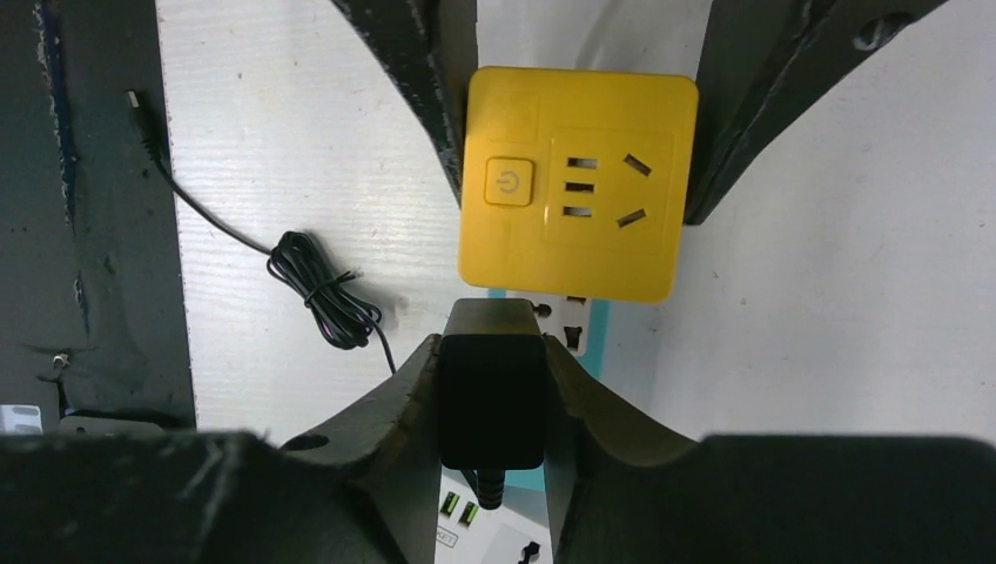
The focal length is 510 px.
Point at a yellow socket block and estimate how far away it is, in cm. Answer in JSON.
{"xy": [579, 134], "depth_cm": 12.2}
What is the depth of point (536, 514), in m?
0.219
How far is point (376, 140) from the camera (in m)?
0.222
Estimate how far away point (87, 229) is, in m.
0.256
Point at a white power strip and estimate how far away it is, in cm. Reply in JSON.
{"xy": [565, 323], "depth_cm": 19.2}
